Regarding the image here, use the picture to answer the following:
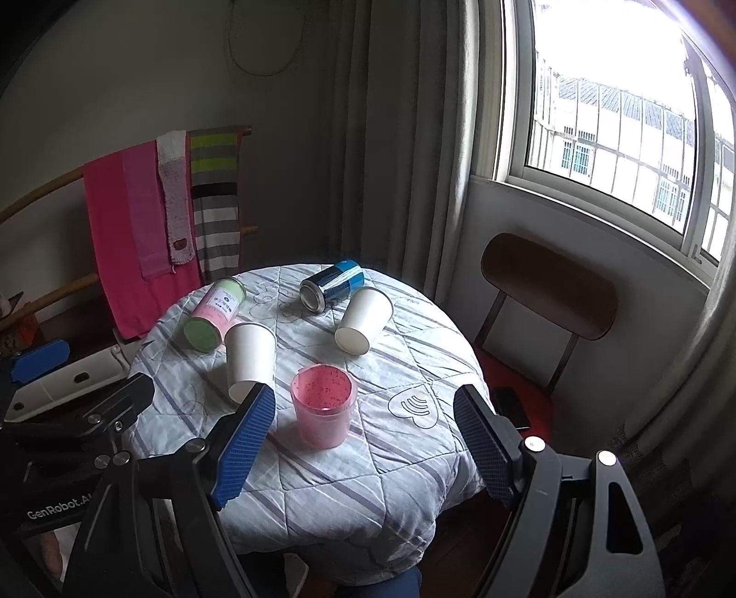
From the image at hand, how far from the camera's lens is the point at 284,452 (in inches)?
10.38

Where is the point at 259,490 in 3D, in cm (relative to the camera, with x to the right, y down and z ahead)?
(-10.0, 17.0, 22.3)

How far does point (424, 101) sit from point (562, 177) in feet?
1.682

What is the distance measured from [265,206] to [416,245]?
0.883 meters

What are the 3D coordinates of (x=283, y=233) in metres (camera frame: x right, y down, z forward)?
(-0.449, -0.461, 1.516)

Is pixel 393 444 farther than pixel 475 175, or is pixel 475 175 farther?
pixel 475 175

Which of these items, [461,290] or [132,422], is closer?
[132,422]

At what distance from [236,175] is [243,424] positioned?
120.1cm

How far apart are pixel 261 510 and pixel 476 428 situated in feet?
0.755

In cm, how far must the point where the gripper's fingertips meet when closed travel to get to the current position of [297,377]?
16.2

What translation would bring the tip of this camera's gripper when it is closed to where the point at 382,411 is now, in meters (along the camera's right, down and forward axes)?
(0.021, 0.076, 0.189)

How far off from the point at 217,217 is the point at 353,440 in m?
1.082

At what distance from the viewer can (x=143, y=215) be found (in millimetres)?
815

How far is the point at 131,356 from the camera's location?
991 mm

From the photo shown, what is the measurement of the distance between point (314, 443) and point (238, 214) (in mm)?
1092

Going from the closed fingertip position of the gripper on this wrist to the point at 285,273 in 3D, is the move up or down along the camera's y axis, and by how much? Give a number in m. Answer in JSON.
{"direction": "up", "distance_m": 0.128}

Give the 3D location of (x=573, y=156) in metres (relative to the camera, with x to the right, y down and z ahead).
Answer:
(0.699, -0.526, 0.631)

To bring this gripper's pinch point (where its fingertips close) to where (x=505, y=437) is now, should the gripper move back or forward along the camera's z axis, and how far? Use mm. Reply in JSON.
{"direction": "back", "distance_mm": 53}

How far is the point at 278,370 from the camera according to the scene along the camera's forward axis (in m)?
0.366

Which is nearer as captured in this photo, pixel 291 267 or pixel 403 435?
pixel 403 435

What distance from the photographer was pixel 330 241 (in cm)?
144.5

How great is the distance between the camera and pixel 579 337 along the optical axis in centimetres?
63.4

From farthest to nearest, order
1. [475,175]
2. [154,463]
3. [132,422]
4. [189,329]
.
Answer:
1. [475,175]
2. [189,329]
3. [132,422]
4. [154,463]

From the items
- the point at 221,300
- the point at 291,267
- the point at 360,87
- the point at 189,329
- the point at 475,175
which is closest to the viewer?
the point at 189,329

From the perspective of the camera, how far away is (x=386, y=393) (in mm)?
340

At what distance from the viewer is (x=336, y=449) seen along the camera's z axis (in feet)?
0.894

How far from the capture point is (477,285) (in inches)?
37.10
